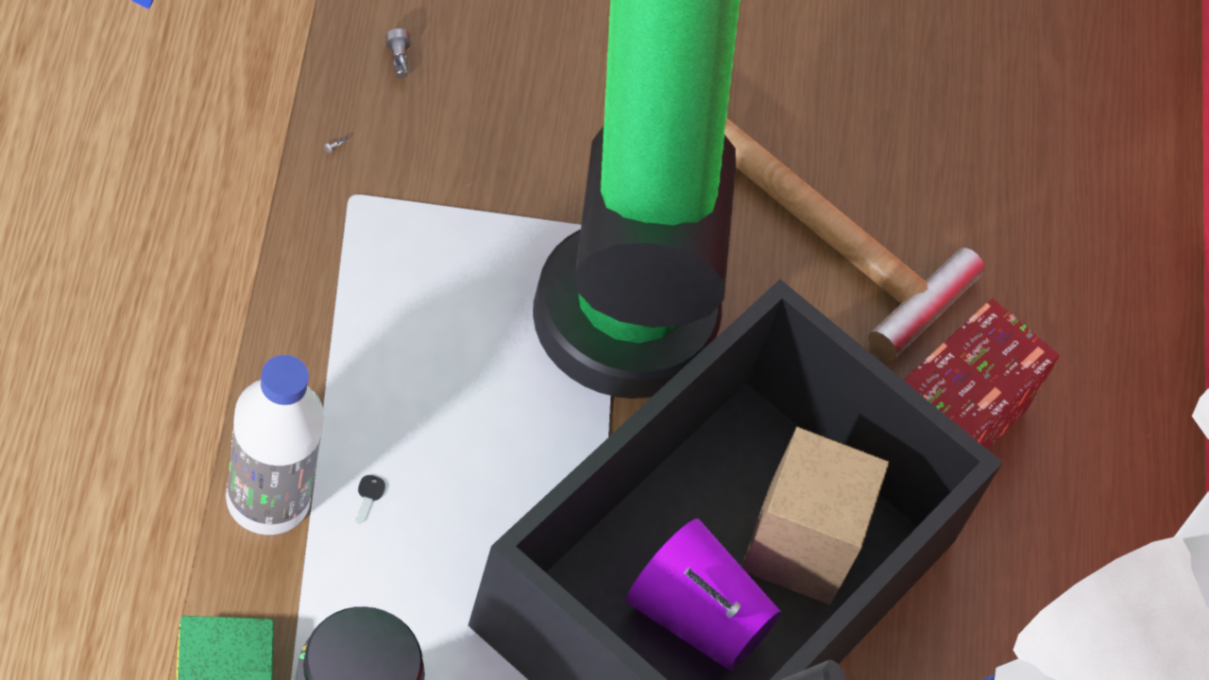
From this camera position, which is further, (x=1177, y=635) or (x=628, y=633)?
(x=628, y=633)

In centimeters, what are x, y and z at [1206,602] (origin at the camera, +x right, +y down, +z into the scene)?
(28.3, 12.3, 128.0)

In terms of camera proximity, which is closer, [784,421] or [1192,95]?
[784,421]

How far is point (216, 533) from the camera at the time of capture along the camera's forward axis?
1859 mm

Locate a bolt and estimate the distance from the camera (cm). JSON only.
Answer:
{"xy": [399, 48], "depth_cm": 208.1}

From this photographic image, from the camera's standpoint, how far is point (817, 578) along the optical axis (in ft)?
6.168

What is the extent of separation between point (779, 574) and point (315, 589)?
32.0 cm

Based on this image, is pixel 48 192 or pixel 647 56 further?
pixel 48 192

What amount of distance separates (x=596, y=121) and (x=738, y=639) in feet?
1.550

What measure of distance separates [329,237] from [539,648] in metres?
0.379

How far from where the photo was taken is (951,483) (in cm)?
188.6

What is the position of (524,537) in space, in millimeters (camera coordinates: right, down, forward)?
(-51, 128, 1759)

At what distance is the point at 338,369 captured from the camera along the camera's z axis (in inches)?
76.35

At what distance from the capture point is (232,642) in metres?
1.777

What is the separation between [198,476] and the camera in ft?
9.122

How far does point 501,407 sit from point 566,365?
0.184ft

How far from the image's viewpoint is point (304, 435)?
1.769 meters

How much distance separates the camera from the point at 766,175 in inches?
81.42

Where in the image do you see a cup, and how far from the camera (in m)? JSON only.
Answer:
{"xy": [695, 605], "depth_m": 1.817}
